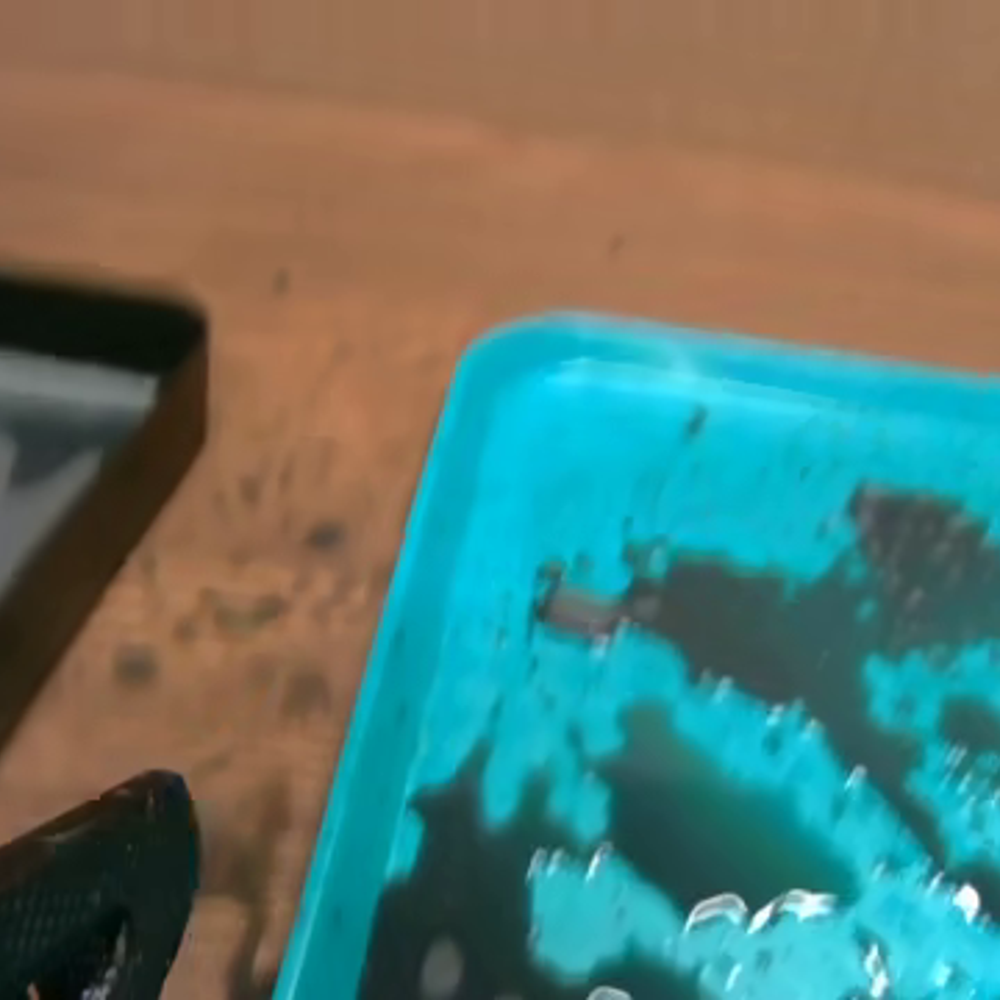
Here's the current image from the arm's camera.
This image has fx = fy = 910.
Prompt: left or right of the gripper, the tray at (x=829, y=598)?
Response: Right

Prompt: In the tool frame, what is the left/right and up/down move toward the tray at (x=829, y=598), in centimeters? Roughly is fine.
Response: Right: 6 cm, then down: 8 cm

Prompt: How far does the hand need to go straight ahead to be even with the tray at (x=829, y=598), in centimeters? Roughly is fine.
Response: 17 cm

